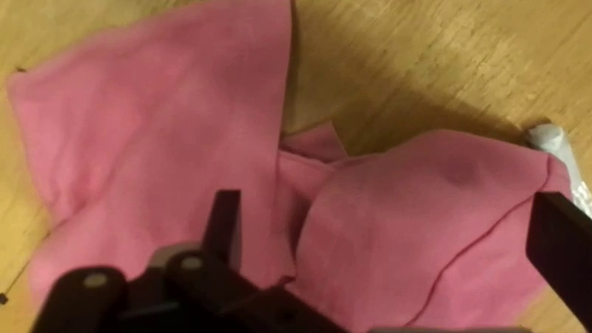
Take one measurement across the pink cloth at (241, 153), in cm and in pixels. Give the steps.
True size: about 21.9 cm
Edges: (21, 131), (569, 187)
Apparent size = sqrt((569 - 21)^2 + (187 - 131)^2) = 551 px
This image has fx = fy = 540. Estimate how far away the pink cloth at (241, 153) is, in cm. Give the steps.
Depth = focal length * true size / apparent size = 540 * 21.9 / 551 = 21.5 cm
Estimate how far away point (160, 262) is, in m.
0.12
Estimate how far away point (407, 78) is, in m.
0.23
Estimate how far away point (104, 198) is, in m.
0.21
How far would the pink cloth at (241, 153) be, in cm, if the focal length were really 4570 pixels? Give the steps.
Depth = focal length * true size / apparent size = 4570 * 21.9 / 551 = 181.6 cm
